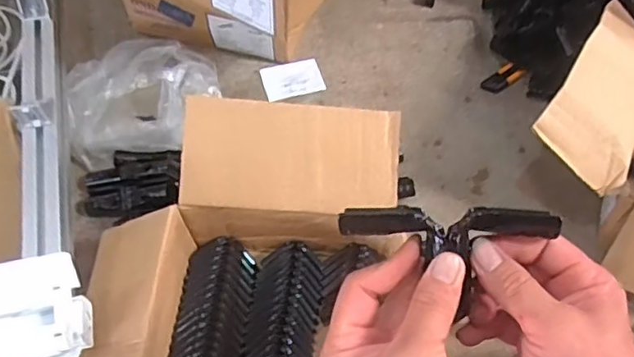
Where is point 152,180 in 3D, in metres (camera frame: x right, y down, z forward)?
(-0.235, 0.005, 0.870)

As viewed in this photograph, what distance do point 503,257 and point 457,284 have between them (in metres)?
0.04

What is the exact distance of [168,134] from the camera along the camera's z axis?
851mm

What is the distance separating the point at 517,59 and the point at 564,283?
2.412 feet

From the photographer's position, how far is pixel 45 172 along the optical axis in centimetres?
73.9

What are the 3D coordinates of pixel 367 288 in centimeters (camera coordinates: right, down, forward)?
(3.0, 6.4, 33.4)

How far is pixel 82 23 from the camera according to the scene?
107.1 cm

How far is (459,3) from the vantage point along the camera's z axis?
109.5 centimetres

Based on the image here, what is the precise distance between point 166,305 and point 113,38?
53.7 cm

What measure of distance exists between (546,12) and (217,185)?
686 mm

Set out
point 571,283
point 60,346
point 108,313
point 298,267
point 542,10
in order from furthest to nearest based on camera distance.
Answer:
point 542,10
point 298,267
point 108,313
point 60,346
point 571,283

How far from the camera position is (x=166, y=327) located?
727 millimetres

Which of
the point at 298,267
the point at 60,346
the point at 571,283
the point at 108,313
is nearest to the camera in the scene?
the point at 571,283

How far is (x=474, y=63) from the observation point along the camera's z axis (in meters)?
1.02

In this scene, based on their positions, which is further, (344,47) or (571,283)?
(344,47)

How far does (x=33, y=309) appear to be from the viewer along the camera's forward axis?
2.009 ft

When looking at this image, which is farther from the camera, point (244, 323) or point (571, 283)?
point (244, 323)

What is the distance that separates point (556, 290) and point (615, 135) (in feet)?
1.67

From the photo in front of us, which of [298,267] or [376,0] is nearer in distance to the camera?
[298,267]

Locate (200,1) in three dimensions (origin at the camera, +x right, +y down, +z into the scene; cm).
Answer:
(-17.3, -26.7, 91.9)

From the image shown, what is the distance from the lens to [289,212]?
2.383 ft

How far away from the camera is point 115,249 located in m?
0.74

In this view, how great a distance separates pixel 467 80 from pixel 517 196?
0.24m
